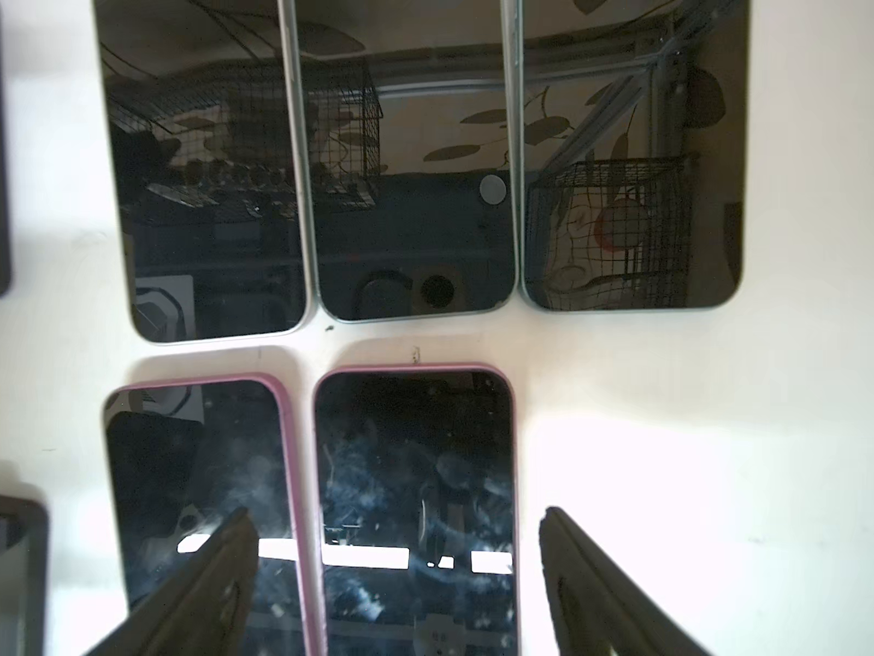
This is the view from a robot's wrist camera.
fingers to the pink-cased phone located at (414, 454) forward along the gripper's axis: 3.5 cm
